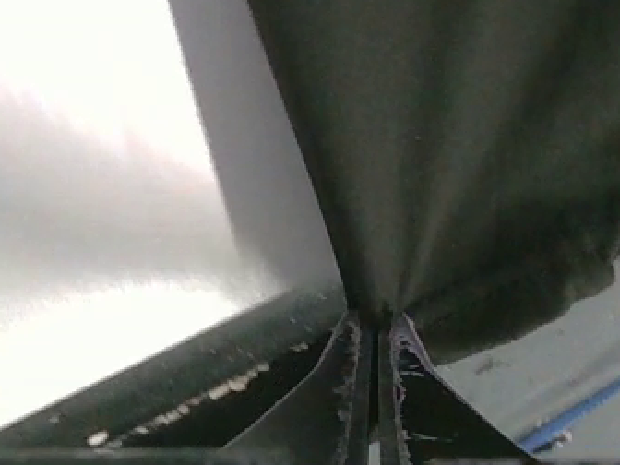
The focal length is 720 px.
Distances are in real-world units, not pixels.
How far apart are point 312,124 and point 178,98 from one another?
0.082ft

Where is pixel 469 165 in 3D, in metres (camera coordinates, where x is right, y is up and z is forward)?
(0.036, 0.015, 0.156)

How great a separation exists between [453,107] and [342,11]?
0.04 m

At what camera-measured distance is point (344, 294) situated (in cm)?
16.5

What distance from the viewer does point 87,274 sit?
0.434 feet

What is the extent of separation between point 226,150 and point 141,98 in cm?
1.9

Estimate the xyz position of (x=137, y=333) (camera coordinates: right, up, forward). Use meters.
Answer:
(-0.034, -0.020, 0.143)

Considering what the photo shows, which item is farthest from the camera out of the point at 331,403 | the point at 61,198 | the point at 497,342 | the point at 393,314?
the point at 497,342

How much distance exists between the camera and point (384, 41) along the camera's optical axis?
133 millimetres

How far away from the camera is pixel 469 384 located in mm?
193

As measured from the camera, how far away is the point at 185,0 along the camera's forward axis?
0.12 metres

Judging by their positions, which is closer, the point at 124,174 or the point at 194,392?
the point at 124,174

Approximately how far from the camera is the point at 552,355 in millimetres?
208

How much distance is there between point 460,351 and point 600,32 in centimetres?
8.4

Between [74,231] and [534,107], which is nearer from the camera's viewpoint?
[74,231]

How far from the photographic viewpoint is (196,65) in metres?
0.12

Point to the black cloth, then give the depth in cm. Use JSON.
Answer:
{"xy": [489, 54], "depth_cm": 14.8}

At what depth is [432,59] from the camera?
14.1 centimetres
